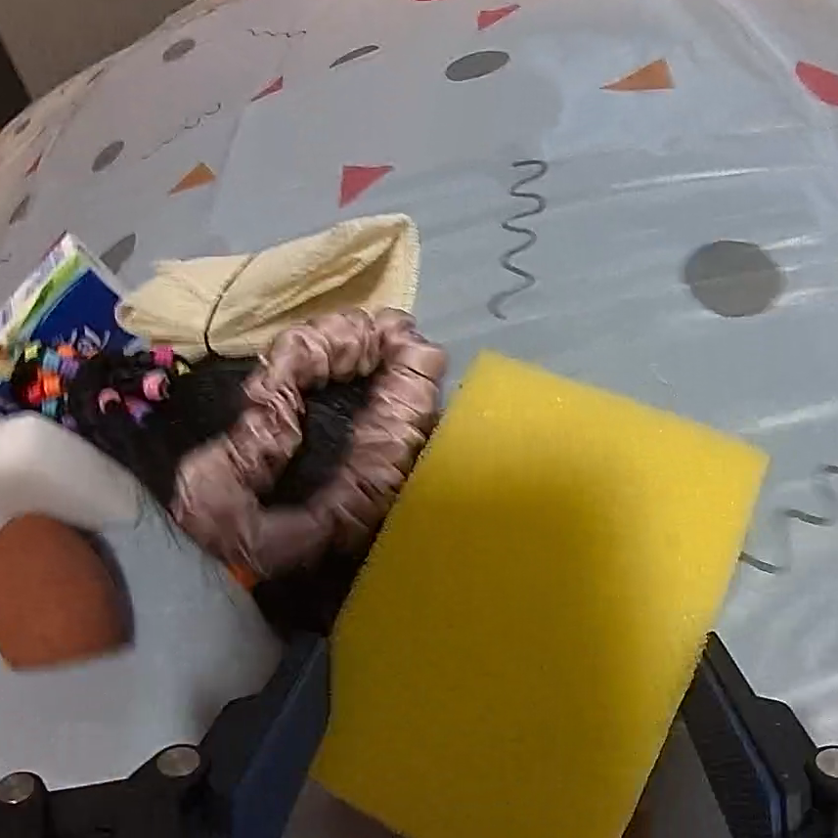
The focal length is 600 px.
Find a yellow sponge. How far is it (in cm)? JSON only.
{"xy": [539, 590], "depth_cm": 11.2}
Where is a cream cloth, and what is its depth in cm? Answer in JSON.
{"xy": [197, 307], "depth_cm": 17.7}
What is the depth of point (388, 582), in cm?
11.7
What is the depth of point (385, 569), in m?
0.118
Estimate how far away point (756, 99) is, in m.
0.186
